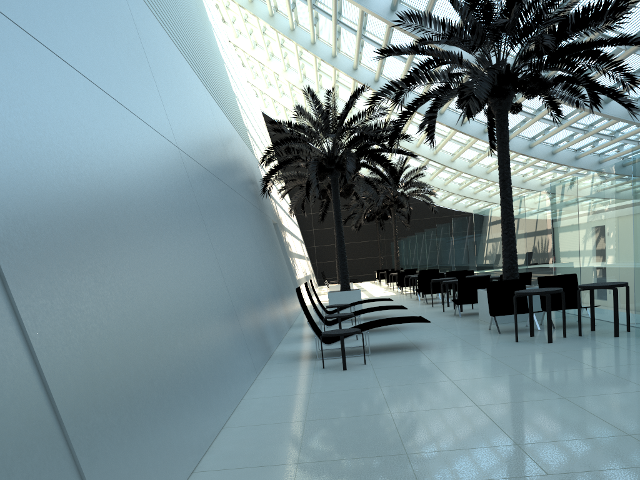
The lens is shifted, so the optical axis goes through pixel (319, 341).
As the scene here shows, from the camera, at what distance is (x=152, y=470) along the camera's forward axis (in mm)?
3469

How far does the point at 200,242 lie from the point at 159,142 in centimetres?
125

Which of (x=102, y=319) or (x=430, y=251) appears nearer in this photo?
(x=102, y=319)

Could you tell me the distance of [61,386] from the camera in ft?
9.02

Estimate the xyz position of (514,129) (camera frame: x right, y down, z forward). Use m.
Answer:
(7.66, -8.33, 21.45)

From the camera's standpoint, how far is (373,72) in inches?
852

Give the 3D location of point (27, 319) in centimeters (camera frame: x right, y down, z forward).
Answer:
(-142, -11, 264)

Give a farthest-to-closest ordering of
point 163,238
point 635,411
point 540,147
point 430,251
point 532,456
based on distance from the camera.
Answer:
point 430,251, point 540,147, point 163,238, point 635,411, point 532,456

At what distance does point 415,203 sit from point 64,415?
40.1m

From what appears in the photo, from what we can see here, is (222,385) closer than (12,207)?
No

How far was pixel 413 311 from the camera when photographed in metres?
14.8

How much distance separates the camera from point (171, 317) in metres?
4.79

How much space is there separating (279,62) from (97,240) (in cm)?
2705

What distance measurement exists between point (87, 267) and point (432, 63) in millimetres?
10062

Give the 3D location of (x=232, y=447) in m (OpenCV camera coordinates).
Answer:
(-0.75, 0.90, 4.66)

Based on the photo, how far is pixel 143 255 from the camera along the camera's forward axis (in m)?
4.58

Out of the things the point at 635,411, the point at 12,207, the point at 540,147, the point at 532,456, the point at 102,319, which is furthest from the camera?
the point at 540,147

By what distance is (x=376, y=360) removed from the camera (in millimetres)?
8061

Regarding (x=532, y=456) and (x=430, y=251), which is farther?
(x=430, y=251)

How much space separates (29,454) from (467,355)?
20.7ft

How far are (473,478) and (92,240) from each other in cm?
298

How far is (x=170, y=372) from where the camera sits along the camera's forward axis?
4.35 meters

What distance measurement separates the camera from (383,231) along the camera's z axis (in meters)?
40.8
